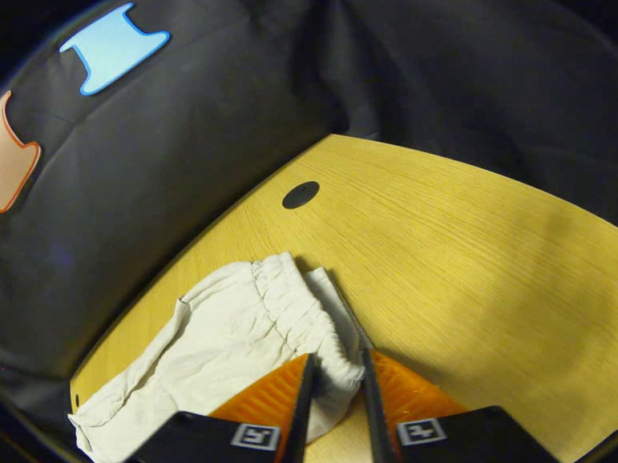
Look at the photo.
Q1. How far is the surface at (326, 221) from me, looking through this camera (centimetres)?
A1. 25.2 cm

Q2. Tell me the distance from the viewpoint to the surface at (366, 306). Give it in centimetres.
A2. 16.2 cm

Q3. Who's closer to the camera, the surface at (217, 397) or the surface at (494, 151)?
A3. the surface at (217, 397)

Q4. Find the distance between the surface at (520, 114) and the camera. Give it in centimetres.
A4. 26.4 cm

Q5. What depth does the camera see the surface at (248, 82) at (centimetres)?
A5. 32.5 cm

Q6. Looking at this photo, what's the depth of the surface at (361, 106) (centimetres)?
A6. 42.3 cm

